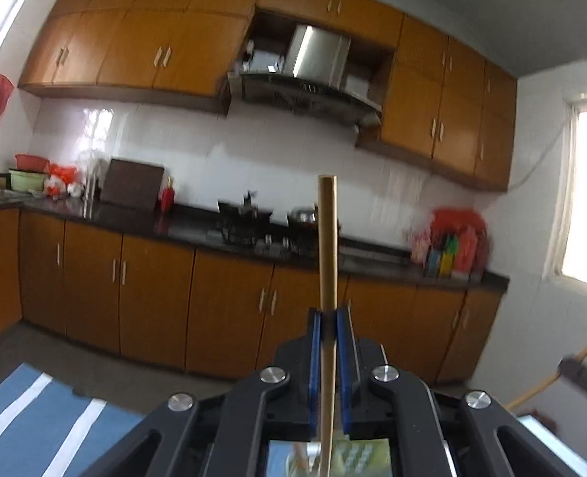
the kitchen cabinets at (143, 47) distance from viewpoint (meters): 1.31
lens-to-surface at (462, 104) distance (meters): 1.64
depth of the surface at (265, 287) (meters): 1.42
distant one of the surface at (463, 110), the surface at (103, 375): surface at (463, 110)
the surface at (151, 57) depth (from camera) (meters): 1.33
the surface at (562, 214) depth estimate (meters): 1.31
